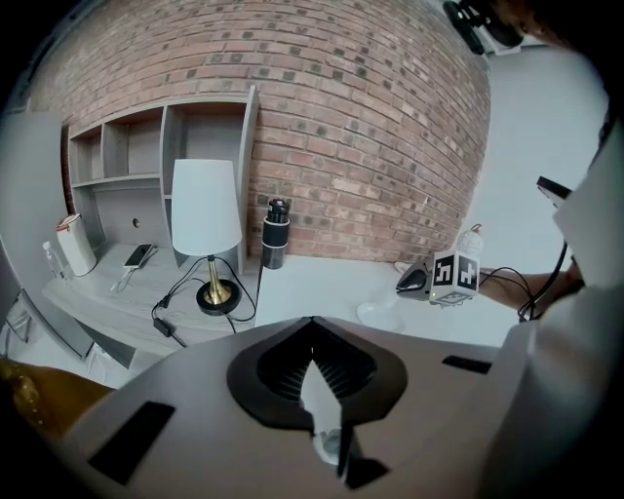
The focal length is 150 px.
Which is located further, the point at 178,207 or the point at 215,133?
the point at 215,133

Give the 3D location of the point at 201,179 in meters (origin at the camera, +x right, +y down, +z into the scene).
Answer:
(-0.192, -0.119, 0.212)

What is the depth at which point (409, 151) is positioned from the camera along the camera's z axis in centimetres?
51.7

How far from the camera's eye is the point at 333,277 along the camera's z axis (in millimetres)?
589

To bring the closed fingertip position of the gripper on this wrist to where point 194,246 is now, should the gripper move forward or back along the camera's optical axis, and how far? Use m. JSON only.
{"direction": "forward", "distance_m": 0.124}

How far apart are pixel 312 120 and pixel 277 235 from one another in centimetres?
42.4

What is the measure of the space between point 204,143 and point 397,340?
2.169 feet

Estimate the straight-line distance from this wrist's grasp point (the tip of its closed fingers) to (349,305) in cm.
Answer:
40.1

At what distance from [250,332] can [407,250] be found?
3.122 feet

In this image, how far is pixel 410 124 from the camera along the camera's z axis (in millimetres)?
456

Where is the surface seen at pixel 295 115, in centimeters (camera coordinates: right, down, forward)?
(-4.9, -45.0, 40.4)

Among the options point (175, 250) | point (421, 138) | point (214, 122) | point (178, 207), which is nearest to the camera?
point (178, 207)

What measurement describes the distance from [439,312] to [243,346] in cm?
76.9

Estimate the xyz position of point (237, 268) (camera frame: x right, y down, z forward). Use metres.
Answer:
(-0.283, 0.085, 0.535)

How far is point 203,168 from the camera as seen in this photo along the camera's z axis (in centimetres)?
20.8

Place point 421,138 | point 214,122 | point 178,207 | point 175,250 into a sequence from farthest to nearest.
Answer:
point 421,138
point 175,250
point 214,122
point 178,207

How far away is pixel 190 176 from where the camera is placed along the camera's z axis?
0.660ft

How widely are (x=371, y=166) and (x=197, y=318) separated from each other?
0.793m

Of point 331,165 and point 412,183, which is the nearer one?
point 331,165

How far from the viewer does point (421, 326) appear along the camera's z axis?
0.417m

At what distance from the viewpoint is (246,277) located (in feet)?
1.673

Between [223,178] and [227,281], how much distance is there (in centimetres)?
32.9

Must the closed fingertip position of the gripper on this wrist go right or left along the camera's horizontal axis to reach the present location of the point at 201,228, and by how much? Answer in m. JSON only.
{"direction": "left", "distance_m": 0.208}

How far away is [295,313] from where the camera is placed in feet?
1.303

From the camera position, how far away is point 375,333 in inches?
3.03

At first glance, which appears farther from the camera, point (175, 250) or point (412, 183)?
point (412, 183)

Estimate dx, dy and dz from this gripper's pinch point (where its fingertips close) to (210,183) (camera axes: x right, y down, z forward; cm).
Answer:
(-18.9, -16.8, 11.5)
